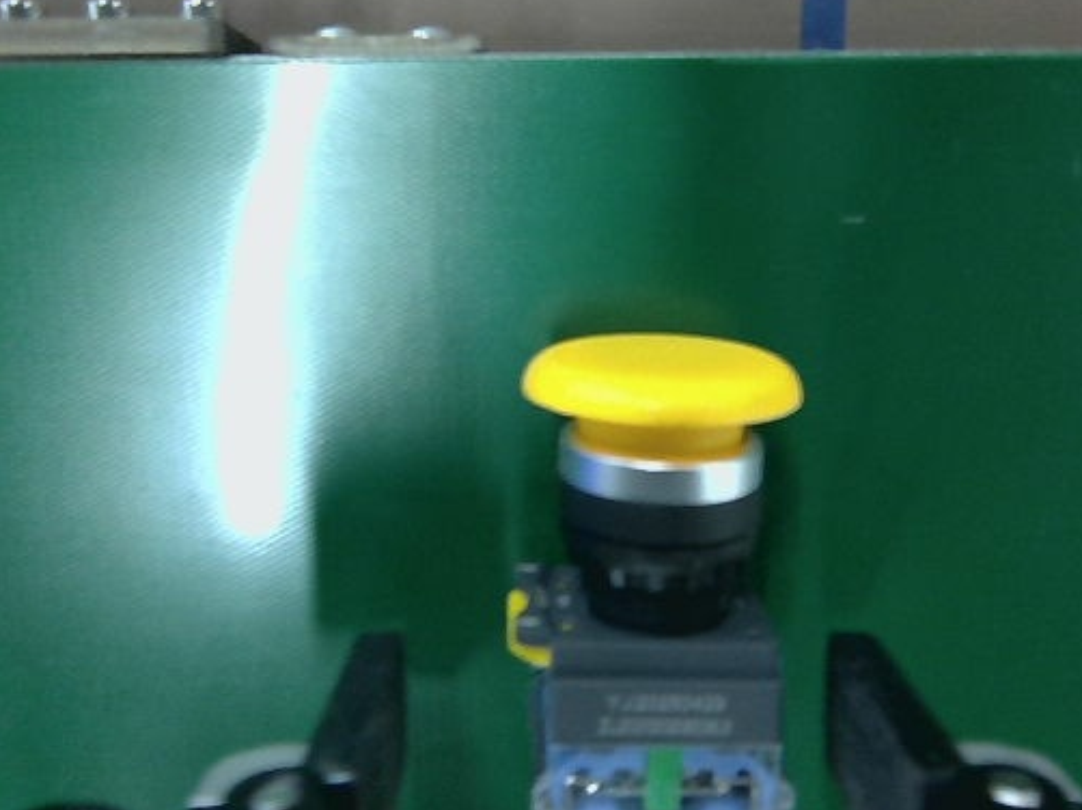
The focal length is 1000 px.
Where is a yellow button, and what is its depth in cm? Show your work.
Pixel: (647, 395)
Edges: (529, 397), (800, 397)
Span in the image = 800 − 529 = 271 px
Actual span ≈ 4.1 cm
Depth = focal length × actual span / span in the image = 1000 × 4.1 / 271 = 15.1 cm
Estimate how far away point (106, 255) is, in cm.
15.9
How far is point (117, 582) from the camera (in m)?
0.166
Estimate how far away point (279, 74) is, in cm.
15.6
